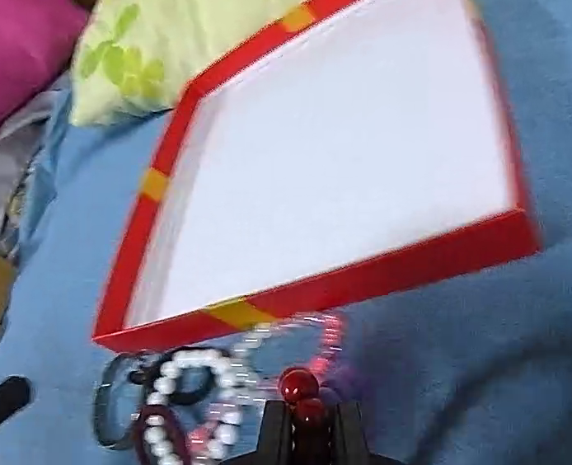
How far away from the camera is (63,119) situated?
0.730 m

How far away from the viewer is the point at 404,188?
0.236m

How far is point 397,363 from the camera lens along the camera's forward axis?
0.624 ft

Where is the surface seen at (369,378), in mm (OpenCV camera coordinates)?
(33, 58, 194)

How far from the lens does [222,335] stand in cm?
26.5

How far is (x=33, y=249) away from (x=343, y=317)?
546 mm

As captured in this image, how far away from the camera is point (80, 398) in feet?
1.089

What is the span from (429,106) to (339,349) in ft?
0.448

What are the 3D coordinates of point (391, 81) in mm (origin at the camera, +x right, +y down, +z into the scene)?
(62, -92, 292)

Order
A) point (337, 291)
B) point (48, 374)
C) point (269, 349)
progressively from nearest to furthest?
point (337, 291)
point (269, 349)
point (48, 374)

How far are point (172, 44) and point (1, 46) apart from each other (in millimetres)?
539

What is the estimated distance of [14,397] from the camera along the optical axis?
0.872ft

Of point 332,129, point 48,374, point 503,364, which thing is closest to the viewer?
point 503,364

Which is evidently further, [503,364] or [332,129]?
[332,129]

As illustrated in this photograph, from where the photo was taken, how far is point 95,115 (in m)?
0.552

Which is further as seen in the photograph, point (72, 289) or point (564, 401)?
point (72, 289)

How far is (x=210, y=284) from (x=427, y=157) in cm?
14.5

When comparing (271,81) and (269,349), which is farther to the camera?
(271,81)

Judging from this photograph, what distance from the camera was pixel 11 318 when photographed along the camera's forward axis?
54.8cm

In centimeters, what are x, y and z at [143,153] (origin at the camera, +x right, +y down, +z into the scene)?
(-15.3, -8.6, 52.6)

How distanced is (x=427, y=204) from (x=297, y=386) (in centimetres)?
12.7

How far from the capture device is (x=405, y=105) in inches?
10.64

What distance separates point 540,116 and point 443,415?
14.4 cm
